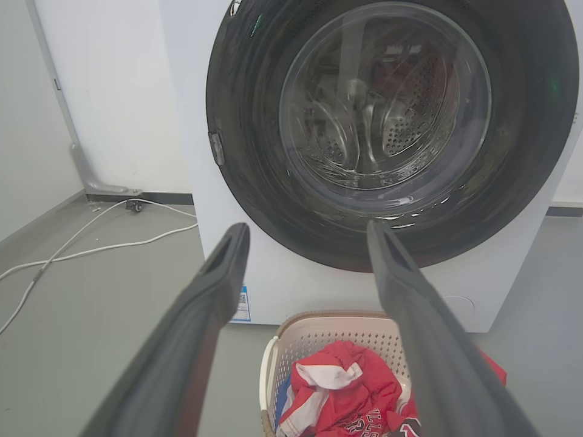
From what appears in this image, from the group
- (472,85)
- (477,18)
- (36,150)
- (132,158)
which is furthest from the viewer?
(132,158)

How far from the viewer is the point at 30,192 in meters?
1.002

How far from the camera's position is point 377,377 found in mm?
517

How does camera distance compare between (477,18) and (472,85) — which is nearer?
(477,18)

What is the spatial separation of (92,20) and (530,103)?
1177mm

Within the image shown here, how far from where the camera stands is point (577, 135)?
38.6 cm

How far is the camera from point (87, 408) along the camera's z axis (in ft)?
1.883

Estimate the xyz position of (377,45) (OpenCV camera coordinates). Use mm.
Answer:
(120, -244, 398)

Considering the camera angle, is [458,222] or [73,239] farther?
[73,239]

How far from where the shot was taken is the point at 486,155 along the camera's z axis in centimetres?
40.1

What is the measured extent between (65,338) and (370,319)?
0.691 m

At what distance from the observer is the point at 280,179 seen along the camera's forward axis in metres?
0.468

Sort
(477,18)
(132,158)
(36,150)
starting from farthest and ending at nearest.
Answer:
(132,158) → (36,150) → (477,18)

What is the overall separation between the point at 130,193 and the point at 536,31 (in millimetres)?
1292

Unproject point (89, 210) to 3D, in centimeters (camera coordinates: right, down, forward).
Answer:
(-79.6, -3.3, 123.9)

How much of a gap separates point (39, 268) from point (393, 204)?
103.8cm

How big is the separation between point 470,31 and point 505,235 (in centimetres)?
34.6

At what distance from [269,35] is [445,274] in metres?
0.502

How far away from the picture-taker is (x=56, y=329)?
0.743 m

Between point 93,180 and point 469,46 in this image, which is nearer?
point 469,46

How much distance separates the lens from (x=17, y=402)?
593 millimetres

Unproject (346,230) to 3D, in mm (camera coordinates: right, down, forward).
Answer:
(90, 20, 486)

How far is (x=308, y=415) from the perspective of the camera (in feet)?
1.480
